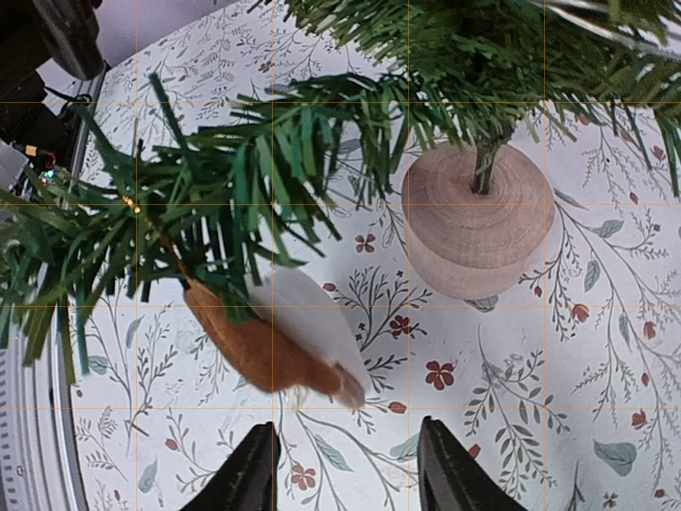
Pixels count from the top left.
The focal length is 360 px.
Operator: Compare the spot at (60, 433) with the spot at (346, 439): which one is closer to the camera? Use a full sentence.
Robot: Between the spot at (60, 433) and the spot at (346, 439), the lens is nearest to the spot at (346, 439).
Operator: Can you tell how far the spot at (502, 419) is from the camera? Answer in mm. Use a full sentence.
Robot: The camera sees the spot at (502, 419) at a depth of 169 mm.
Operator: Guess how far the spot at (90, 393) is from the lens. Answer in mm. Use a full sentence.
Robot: The camera sees the spot at (90, 393) at a depth of 223 mm.
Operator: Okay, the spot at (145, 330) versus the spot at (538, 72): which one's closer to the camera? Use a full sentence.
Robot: In the depth comparison of the spot at (145, 330) and the spot at (538, 72), the closer one is the spot at (538, 72).
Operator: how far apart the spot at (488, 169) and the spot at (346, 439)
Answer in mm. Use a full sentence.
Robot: The vector from the spot at (488, 169) to the spot at (346, 439) has a length of 158 mm.
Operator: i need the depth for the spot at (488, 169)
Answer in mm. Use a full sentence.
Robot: The depth of the spot at (488, 169) is 158 mm.
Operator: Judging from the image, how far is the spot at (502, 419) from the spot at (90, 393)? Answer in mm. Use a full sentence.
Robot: The distance of the spot at (502, 419) from the spot at (90, 393) is about 289 mm.
